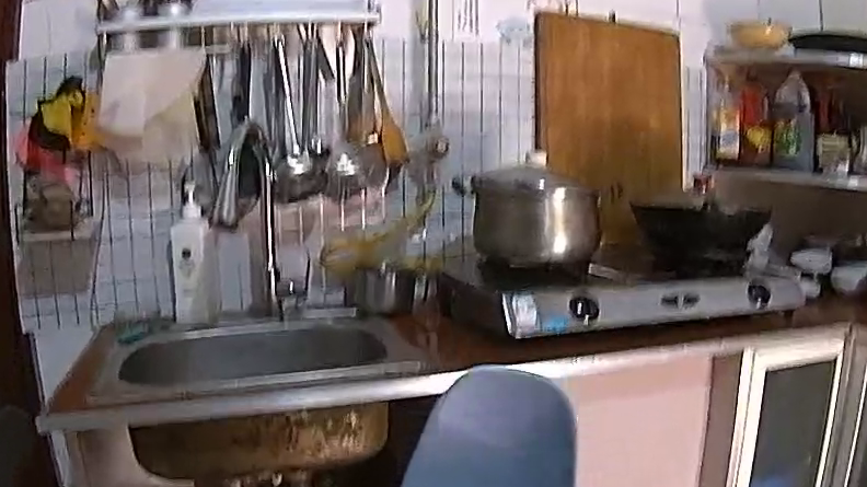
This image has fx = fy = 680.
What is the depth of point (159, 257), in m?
1.330
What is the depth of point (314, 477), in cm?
134.1
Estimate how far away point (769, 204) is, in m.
1.819
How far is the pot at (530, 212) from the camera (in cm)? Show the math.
Real size ≈ 24.5 cm
Edges: (473, 237), (597, 195)
Apparent size = √((597 − 473)² + (237 − 195)²) = 131 px
Distance = focal length × real size / apparent size = 680 × 24.5 / 131 = 127.2 cm
